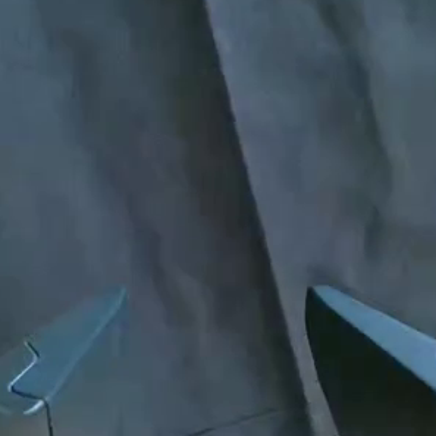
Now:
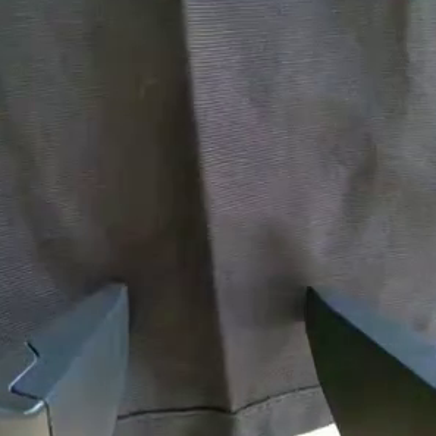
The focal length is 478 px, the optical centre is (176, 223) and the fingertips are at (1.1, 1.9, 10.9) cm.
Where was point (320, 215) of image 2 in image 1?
[347, 251]
